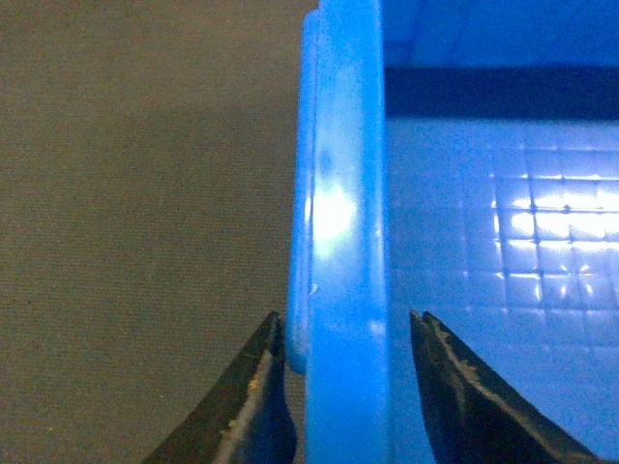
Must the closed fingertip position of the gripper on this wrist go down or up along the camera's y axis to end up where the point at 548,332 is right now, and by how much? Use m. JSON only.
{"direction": "down", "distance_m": 0.029}

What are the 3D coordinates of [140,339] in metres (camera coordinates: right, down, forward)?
(-0.107, 0.060, 0.234)

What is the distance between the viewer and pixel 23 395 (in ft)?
0.739

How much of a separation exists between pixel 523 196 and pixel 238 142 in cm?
19.3

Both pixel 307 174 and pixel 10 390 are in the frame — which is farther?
pixel 10 390

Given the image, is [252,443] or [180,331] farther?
[180,331]

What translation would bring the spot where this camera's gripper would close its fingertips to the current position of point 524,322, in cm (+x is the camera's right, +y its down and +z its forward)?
(10.8, 2.4, 12.1)

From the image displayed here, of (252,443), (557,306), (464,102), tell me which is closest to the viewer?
(252,443)

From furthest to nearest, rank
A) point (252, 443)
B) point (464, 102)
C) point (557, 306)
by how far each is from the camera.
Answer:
point (464, 102) > point (557, 306) > point (252, 443)

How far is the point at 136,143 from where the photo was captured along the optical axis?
0.918 ft

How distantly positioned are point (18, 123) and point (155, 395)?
22.9 cm

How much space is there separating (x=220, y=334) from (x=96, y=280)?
8.9 centimetres

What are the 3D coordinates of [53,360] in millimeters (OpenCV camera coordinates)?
(-159, 72, 232)

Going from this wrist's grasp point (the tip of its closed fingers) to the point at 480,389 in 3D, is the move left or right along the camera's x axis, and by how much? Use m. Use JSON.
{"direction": "right", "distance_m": 0.021}

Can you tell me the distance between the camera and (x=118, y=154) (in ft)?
0.910

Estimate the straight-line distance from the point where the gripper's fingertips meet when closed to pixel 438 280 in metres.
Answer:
0.140

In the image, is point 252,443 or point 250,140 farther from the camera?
point 250,140

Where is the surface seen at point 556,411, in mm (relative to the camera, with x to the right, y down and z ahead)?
(126, 91, 207)

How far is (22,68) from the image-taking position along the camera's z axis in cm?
30.8

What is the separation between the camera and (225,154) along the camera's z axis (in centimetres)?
27.3

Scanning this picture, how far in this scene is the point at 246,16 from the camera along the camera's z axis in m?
0.318

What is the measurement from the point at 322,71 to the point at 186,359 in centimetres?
19.6

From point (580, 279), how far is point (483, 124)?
0.378 ft

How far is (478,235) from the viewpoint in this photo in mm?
238

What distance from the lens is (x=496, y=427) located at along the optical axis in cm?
6.6

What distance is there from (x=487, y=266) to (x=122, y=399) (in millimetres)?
227

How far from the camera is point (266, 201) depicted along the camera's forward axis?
25.9 cm
